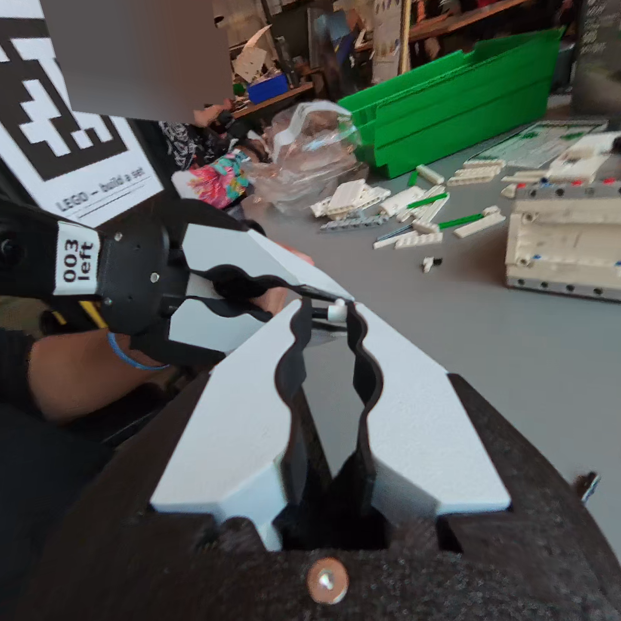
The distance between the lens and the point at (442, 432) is 7 cm.
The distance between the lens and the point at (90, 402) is 39 cm.
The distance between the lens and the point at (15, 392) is 36 cm.
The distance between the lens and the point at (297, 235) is 50 cm.
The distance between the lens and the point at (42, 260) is 18 cm.
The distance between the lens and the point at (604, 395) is 17 cm.
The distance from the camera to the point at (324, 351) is 28 cm.
